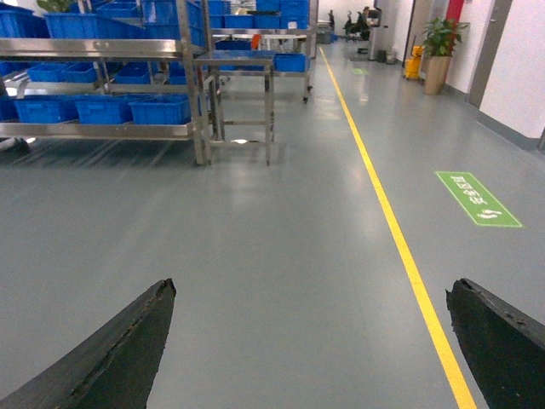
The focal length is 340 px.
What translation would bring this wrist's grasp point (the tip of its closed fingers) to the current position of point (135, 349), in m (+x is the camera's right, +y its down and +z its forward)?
(-0.041, 0.008, -0.024)

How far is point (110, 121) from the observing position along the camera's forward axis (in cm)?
247.4

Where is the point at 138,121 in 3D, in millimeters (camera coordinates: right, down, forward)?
(-1007, -653, 2465)

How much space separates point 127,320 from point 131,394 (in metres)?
0.016

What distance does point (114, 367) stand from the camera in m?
0.069

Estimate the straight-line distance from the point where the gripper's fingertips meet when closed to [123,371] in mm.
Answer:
52

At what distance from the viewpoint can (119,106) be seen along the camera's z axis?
2.437 metres

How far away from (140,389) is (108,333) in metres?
0.018

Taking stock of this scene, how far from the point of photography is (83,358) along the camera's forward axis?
6.9cm

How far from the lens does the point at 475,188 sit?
2350mm

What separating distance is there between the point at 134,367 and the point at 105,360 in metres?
0.011

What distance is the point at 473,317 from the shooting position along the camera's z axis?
0.288 feet

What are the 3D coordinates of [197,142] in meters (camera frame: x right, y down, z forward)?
(-0.604, -0.521, 2.583)

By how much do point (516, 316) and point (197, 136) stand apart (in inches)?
103.36

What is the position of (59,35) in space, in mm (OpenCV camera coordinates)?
(-1458, -1178, 2277)

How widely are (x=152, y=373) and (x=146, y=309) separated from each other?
18 mm

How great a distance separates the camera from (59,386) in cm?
6.2

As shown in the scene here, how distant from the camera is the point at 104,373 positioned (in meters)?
0.066

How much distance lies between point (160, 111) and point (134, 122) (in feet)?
0.726

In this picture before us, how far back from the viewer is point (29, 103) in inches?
97.04
